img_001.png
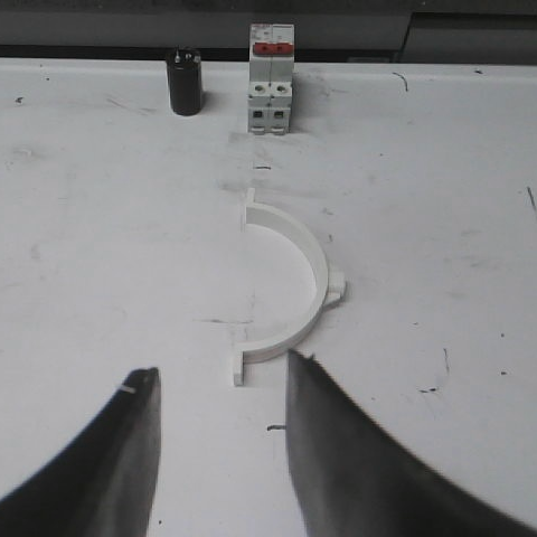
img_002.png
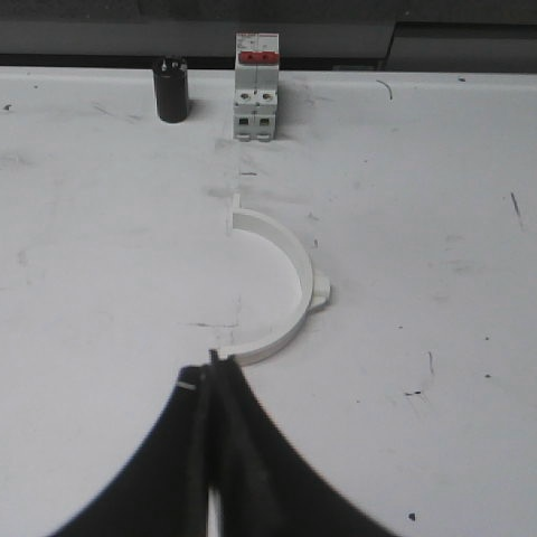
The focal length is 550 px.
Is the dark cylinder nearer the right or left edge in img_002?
left
